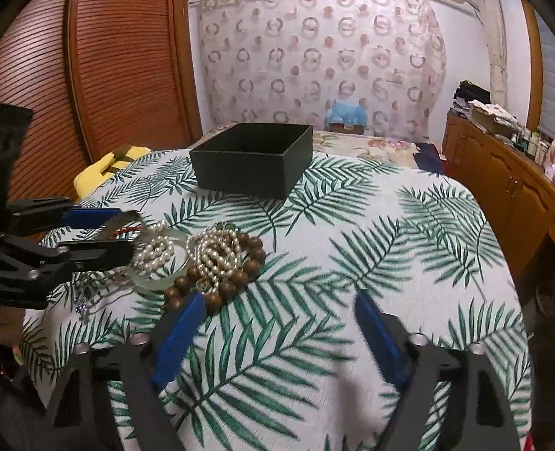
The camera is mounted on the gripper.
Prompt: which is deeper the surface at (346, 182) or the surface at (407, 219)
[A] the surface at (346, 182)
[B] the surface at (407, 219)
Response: [A] the surface at (346, 182)

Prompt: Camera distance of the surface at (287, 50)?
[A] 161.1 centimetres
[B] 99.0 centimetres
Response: [A] 161.1 centimetres

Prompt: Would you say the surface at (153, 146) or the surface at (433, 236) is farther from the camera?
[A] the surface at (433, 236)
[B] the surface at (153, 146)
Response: [B] the surface at (153, 146)

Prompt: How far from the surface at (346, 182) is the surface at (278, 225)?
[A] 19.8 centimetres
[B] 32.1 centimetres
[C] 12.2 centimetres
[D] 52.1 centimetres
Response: [C] 12.2 centimetres

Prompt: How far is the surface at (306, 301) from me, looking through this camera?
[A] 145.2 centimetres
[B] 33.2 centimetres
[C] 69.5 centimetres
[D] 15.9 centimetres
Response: [D] 15.9 centimetres

